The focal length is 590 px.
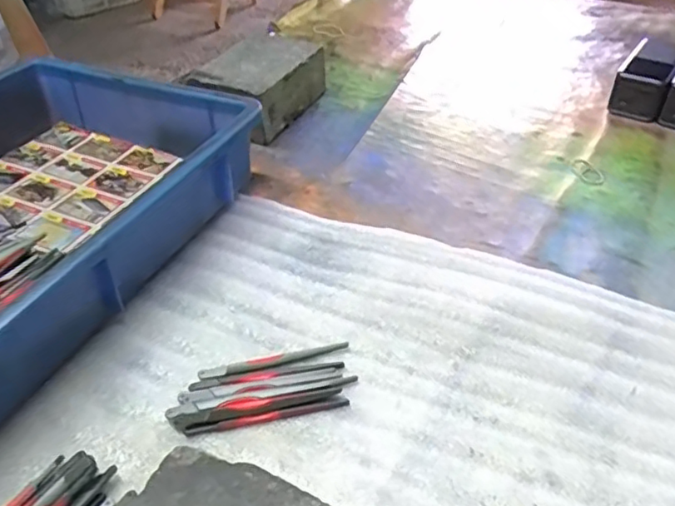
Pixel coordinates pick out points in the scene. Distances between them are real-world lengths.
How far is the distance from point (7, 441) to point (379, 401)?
0.766 feet

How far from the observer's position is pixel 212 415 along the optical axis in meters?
0.370

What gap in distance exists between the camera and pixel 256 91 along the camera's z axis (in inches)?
24.08

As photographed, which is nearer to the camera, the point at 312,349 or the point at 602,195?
the point at 312,349

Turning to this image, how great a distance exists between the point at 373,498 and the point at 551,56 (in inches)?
36.41

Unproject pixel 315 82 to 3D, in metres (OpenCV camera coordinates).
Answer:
(-0.026, -0.206, 0.714)

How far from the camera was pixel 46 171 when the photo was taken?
60.1 cm

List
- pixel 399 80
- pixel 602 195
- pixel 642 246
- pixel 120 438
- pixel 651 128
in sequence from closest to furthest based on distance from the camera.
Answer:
pixel 120 438 → pixel 642 246 → pixel 602 195 → pixel 651 128 → pixel 399 80

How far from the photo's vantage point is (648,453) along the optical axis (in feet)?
1.162

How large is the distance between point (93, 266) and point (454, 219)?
12.05 inches

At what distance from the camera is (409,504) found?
0.331m

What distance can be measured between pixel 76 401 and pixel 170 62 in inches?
85.18

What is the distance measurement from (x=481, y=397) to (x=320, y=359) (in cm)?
11.0

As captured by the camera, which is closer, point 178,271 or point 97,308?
point 97,308

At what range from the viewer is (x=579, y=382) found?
1.287 ft

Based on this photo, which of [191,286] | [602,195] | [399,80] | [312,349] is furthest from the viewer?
[399,80]

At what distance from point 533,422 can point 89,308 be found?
12.02 inches

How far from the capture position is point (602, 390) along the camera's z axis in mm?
388

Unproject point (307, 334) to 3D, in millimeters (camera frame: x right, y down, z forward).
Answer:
(-21, 59, 422)

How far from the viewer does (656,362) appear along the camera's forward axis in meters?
0.405

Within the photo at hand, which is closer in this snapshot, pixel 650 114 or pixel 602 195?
pixel 602 195

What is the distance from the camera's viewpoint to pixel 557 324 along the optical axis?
1.397ft

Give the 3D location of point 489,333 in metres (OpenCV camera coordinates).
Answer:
(0.108, 0.057, 0.419)
